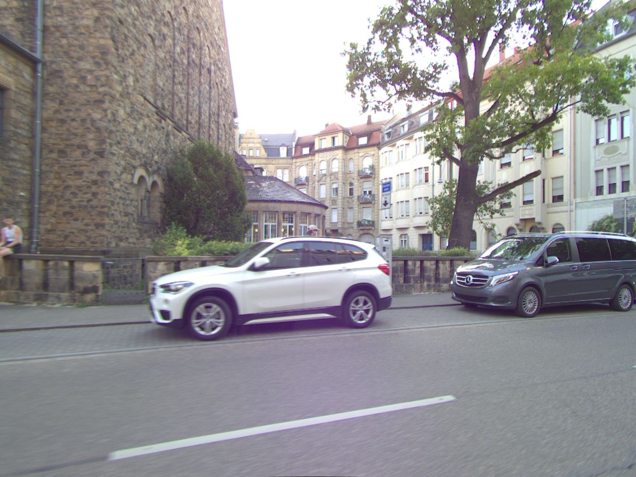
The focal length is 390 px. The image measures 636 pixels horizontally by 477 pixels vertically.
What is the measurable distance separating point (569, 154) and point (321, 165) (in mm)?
35978

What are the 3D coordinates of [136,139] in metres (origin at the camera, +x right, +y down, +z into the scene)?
(-6.59, -3.44, 14.18)

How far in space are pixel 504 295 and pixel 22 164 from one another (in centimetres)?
1388

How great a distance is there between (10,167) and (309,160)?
53.4 m

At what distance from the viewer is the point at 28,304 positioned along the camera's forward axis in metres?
8.35

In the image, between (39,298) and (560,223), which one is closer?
(39,298)

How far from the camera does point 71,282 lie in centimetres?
867

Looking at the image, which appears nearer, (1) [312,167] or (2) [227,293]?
(2) [227,293]

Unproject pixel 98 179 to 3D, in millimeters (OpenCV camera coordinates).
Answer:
(-6784, -1748, 12046)

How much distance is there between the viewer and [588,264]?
9.27 meters

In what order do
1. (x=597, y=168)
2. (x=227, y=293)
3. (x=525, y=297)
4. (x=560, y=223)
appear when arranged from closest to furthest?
1. (x=227, y=293)
2. (x=525, y=297)
3. (x=597, y=168)
4. (x=560, y=223)

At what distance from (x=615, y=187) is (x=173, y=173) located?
29.3 metres

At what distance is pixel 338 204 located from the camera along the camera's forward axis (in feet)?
193

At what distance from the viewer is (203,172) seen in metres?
15.9

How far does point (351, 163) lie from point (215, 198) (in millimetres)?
45096

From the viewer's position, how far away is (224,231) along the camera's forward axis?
53.8 feet

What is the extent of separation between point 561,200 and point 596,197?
271 cm

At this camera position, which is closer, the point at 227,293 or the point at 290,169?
the point at 227,293

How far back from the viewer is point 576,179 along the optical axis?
30.1 m

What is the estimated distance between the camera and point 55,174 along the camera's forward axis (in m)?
12.1

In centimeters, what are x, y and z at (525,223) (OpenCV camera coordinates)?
(1801, -124, 3415)

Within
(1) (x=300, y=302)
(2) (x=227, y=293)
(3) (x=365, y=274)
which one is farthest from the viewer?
(3) (x=365, y=274)

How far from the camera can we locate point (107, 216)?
1227cm
